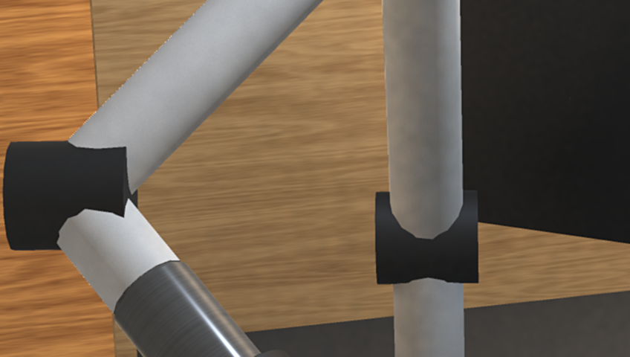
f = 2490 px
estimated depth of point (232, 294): 6 feet
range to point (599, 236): 5 feet
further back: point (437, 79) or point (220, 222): Point (220, 222)
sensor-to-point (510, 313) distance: 6 feet
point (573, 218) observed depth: 5 feet
